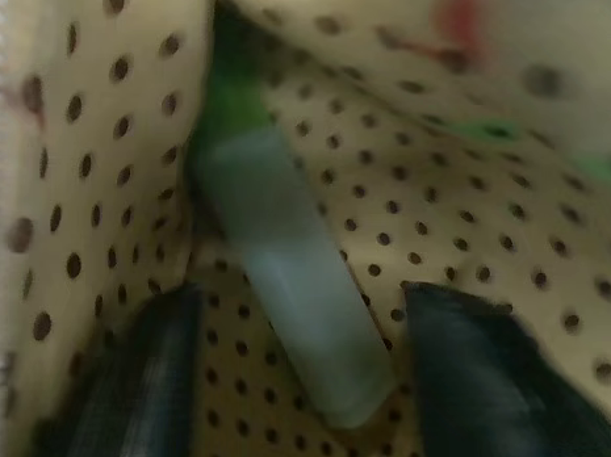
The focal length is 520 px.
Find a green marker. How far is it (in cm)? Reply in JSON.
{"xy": [287, 292], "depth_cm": 12.5}
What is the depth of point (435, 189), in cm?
12.5
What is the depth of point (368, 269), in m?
0.132
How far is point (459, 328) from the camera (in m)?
0.078
